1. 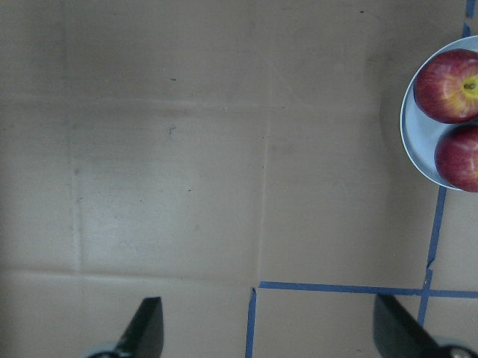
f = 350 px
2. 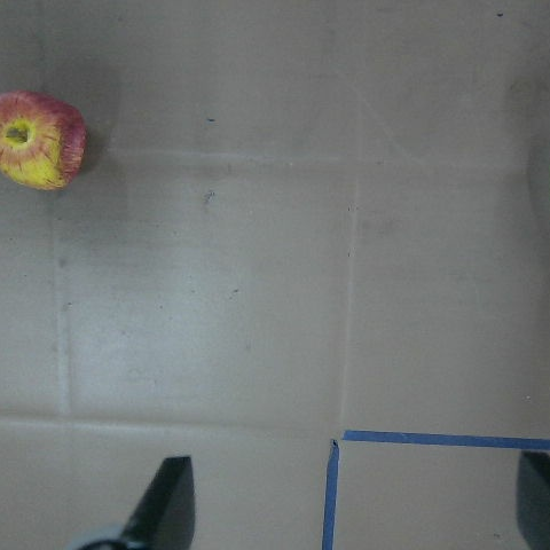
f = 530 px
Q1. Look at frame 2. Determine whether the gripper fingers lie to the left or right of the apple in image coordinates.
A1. right

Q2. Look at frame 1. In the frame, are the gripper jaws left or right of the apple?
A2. left

